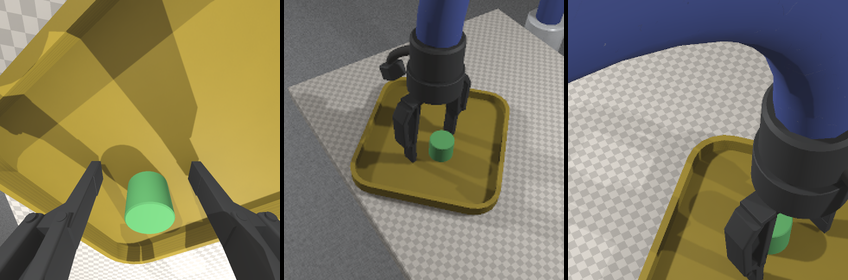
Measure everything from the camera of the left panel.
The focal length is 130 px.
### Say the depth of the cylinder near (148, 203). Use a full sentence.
Seen from the camera, the cylinder near (148, 203) lies at a depth of 9.2 centimeters.

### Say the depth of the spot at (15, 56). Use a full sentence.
Seen from the camera, the spot at (15, 56) lies at a depth of 8.4 centimeters.

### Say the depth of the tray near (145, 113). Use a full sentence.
Seen from the camera, the tray near (145, 113) lies at a depth of 9.7 centimeters.

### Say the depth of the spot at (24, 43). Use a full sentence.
Seen from the camera, the spot at (24, 43) lies at a depth of 8.1 centimeters.

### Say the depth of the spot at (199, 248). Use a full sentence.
Seen from the camera, the spot at (199, 248) lies at a depth of 19.0 centimeters.

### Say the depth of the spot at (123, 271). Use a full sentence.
Seen from the camera, the spot at (123, 271) lies at a depth of 22.6 centimeters.

